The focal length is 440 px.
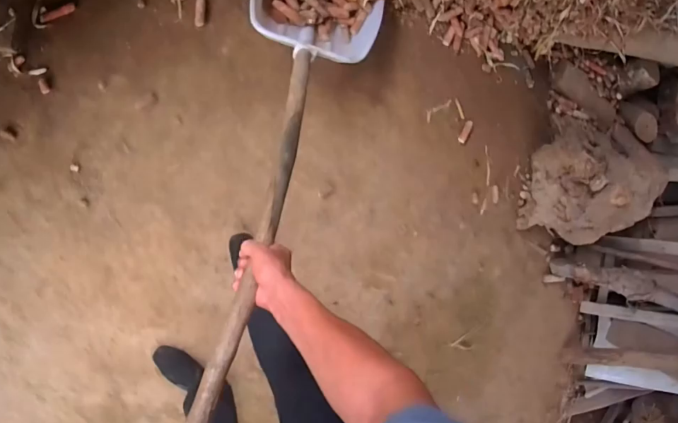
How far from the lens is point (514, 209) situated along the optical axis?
1.526 m

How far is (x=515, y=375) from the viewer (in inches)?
65.17

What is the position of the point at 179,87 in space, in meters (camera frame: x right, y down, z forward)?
(-0.430, -0.349, 1.111)

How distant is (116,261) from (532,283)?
149.7 cm

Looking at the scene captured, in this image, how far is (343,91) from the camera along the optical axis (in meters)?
1.273

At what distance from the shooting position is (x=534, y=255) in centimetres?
159.9

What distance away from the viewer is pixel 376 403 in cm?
42.8

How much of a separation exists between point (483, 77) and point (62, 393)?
5.650 ft

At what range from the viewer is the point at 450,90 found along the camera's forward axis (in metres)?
1.406

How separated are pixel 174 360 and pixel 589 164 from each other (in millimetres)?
1419

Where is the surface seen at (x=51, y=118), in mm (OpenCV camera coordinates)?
(-773, -265, 983)

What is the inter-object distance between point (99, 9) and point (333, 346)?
3.615ft

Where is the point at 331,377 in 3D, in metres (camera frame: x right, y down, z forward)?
(-0.001, 0.191, 0.482)

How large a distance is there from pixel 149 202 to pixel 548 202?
4.184 feet

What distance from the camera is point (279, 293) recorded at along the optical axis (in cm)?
58.0

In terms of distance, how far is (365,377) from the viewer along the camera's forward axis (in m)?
0.455

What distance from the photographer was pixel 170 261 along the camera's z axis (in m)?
1.112
